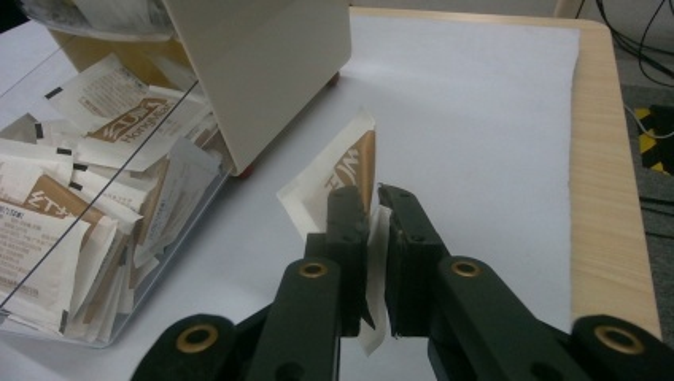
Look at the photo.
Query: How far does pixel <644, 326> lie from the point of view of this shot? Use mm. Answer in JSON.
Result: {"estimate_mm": 167}
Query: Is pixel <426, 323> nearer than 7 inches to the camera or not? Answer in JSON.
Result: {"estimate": true}
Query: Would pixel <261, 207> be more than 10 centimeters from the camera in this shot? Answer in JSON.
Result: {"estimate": true}
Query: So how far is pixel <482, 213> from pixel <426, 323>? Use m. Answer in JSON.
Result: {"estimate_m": 0.136}
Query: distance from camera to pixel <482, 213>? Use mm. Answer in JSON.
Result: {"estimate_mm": 198}
